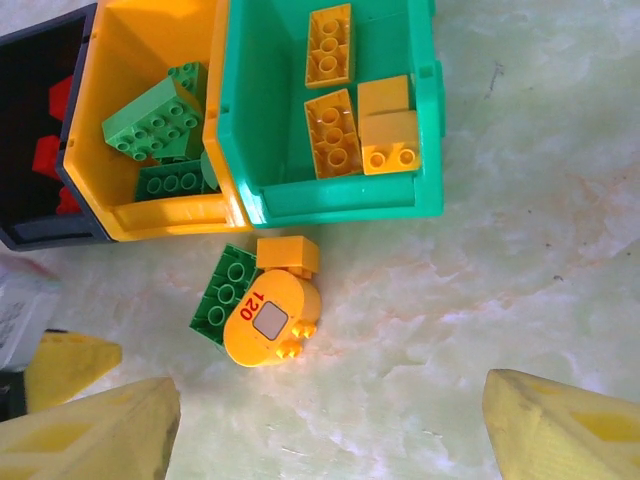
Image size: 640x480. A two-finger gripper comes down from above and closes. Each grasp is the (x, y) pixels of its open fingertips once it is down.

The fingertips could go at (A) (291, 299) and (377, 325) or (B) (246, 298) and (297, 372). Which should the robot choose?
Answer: B

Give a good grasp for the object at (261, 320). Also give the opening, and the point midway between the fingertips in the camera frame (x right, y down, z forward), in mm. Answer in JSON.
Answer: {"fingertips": [[244, 287], [339, 312]], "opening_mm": 73, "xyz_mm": [-23, 39, 261]}

